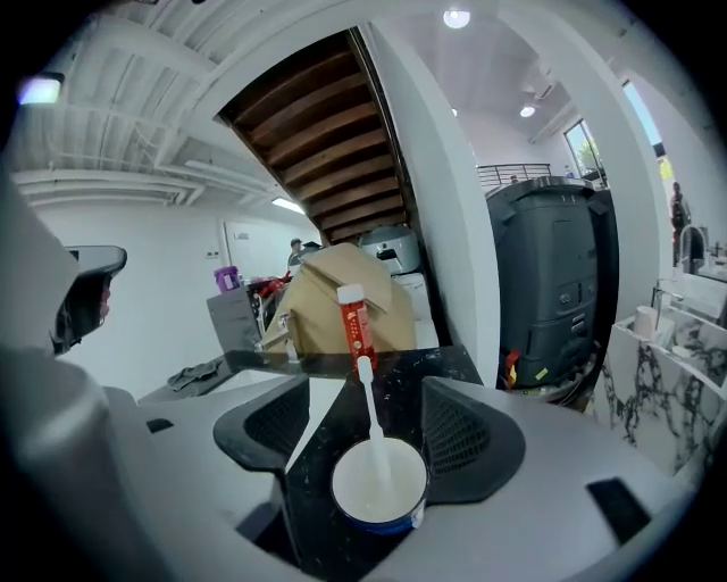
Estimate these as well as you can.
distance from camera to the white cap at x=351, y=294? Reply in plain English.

About 14.5 in from the camera.

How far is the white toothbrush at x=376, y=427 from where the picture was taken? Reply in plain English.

The white toothbrush at x=376, y=427 sits about 5.3 in away.

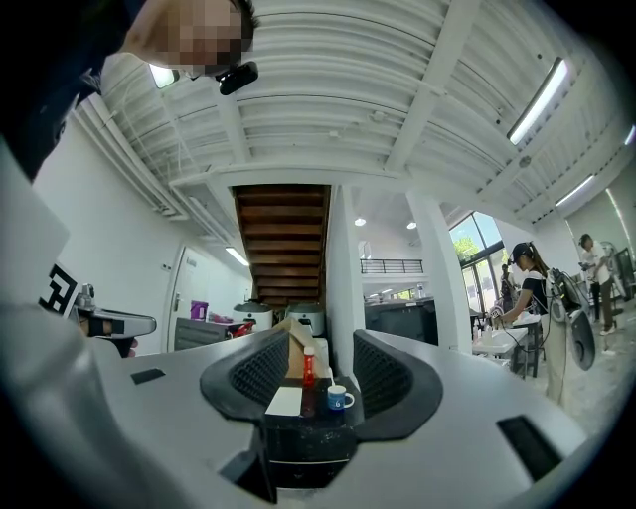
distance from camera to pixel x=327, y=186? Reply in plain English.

About 69.8 in from the camera.

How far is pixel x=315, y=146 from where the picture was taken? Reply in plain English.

Pixel x=315, y=146 sits about 55.0 in away.

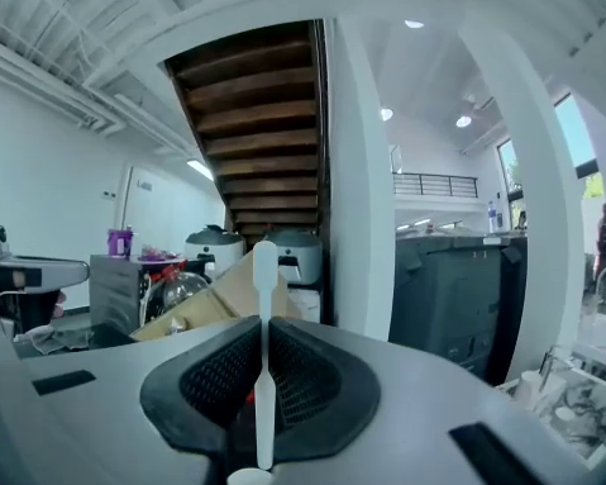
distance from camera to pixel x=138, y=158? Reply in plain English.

About 74.4 in from the camera.

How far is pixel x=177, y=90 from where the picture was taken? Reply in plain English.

Pixel x=177, y=90 sits about 43.1 in away.

